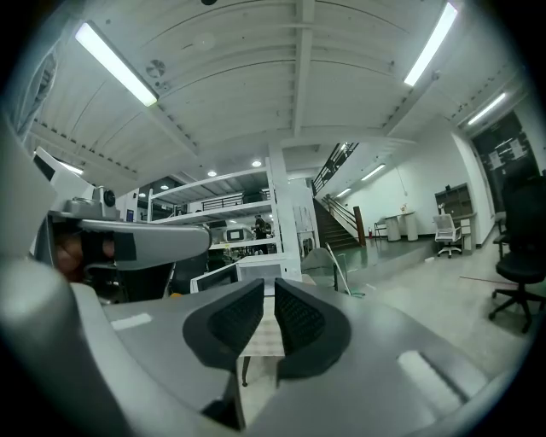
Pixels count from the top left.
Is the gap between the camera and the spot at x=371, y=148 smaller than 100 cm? No
